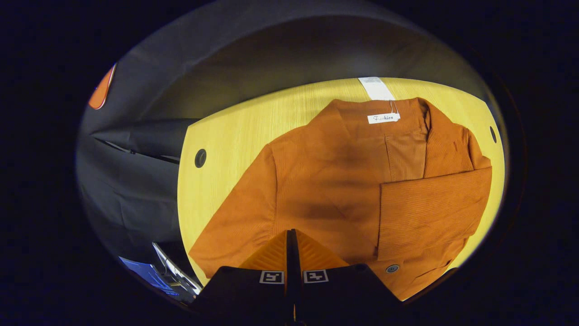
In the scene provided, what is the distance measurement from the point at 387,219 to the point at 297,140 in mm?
195

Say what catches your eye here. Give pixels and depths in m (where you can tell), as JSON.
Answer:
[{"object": "white strip", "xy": [375, 88], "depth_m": 0.207}, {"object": "screen", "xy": [149, 274]}]

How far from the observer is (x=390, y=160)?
7.02 inches

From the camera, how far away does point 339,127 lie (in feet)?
0.66

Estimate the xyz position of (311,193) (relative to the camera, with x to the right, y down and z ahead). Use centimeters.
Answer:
(3.2, 4.6, 21.3)

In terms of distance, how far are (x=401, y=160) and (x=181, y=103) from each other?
1.440 feet

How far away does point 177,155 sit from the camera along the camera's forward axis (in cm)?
55.6

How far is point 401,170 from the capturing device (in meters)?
0.17

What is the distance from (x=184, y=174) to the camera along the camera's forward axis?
369 millimetres

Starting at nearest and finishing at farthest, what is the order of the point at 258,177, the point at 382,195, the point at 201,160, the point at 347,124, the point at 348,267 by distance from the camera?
the point at 348,267
the point at 382,195
the point at 347,124
the point at 258,177
the point at 201,160

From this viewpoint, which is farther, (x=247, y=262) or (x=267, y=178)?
(x=267, y=178)

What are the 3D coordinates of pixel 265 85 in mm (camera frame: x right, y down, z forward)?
(-49, -183, 244)

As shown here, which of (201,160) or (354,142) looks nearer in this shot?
(354,142)

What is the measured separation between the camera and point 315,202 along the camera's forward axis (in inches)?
8.20

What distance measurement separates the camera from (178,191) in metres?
0.37

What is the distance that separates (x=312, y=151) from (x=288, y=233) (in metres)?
0.14

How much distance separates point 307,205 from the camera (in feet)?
0.70

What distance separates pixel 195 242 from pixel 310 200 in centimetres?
37.5
